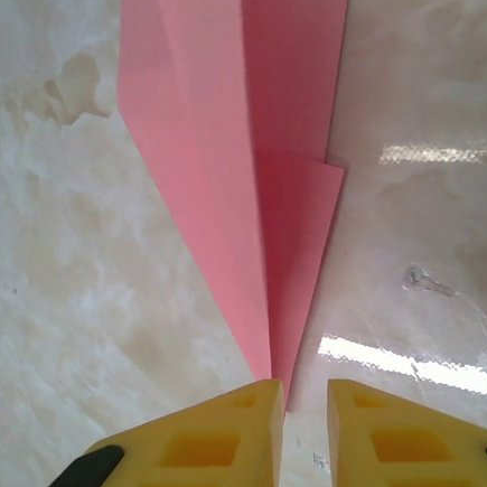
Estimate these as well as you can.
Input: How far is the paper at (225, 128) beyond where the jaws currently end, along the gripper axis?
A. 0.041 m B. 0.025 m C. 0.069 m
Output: C.
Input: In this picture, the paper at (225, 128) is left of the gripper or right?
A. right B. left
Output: B.
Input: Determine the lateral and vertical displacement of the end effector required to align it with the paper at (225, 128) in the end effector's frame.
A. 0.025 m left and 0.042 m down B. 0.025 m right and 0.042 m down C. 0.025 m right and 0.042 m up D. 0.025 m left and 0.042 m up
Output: D.
